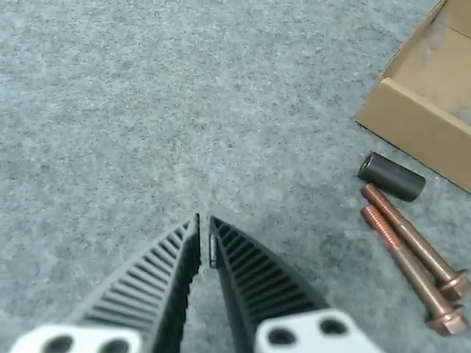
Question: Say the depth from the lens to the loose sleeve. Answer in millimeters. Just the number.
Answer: 183

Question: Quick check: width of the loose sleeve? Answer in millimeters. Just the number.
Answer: 17

